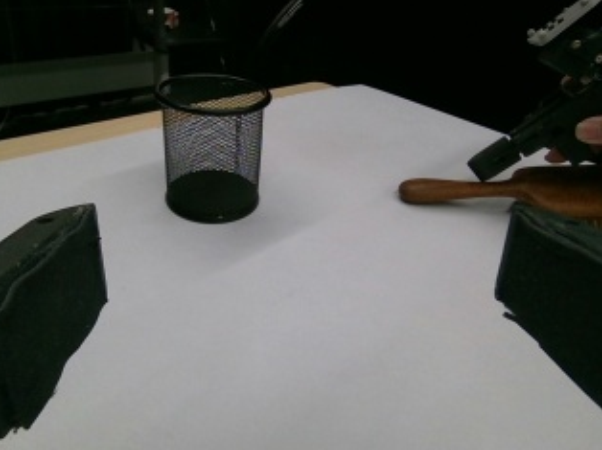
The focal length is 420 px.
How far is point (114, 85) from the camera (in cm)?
172.9
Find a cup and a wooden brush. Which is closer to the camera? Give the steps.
Cup: pixel (227, 119), depth ≈ 29.6 cm
Wooden brush: pixel (595, 194), depth ≈ 36.6 cm
Compare the depths: 29.6 < 36.6
Closer: cup
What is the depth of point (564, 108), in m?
0.327
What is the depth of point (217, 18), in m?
2.155
